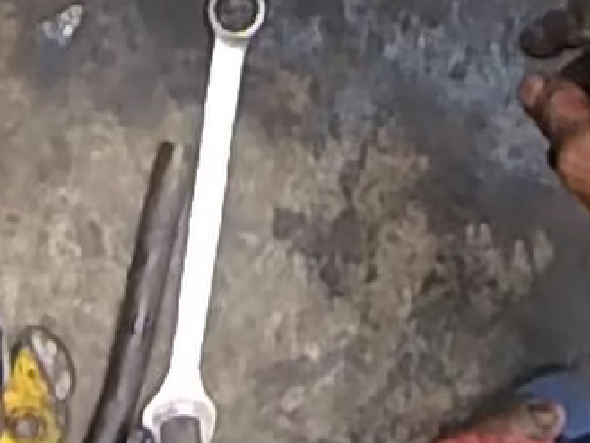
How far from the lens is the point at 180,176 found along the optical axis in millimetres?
785

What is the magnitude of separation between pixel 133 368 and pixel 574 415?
270mm

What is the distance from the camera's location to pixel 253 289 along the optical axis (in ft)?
2.656

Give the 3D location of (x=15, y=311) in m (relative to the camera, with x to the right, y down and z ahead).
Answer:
(-0.164, 0.053, 0.780)

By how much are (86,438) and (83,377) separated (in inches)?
1.41

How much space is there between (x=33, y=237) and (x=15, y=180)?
0.035m

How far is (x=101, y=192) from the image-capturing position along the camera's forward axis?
786 millimetres

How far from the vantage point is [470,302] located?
2.758 ft

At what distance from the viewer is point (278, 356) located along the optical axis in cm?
81.6

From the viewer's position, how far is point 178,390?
0.800 metres

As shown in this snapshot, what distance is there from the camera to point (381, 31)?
82.0 centimetres

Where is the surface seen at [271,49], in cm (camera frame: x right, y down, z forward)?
(-1.4, -10.3, 80.3)

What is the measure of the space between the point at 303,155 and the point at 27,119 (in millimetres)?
166

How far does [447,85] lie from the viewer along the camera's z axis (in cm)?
82.5

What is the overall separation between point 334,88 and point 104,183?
0.150 m

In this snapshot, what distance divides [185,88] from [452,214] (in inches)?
7.14

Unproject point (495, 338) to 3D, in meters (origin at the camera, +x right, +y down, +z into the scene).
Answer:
(0.124, 0.072, 0.845)

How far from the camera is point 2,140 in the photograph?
0.768 m
